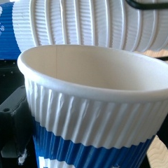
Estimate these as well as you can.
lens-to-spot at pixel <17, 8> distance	15.6 centimeters
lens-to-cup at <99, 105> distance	4.7 centimeters
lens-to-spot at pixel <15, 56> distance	18.4 centimeters
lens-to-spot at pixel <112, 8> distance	15.1 centimeters
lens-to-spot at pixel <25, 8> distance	15.5 centimeters
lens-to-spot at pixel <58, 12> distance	15.3 centimeters
